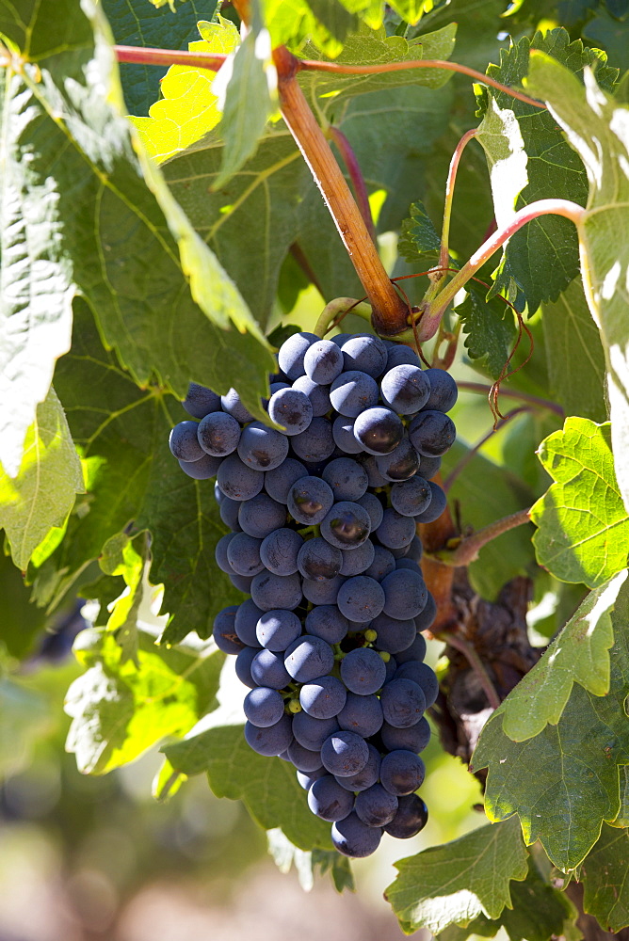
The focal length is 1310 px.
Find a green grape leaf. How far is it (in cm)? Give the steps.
Pixel: (135, 486)
Opposite edges: (75, 302), (200, 635)
Apparent span = sqrt((200 - 75)^2 + (635 - 302)^2) = 356 px
Real span: about 13.2 cm
Depth = focal length * real span / apparent span = 1310 * 13.2 / 356 = 48.6 cm
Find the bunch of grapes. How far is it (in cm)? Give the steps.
Pixel: (332, 570)
Opposite edges: (310, 333), (351, 853)
Apparent span = sqrt((351 - 310)^2 + (853 - 333)^2) = 522 px
Real span: about 16.2 cm
Depth = focal length * real span / apparent span = 1310 * 16.2 / 522 = 40.7 cm
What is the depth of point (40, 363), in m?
0.36
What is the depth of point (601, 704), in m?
0.41
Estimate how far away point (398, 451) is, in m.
0.40
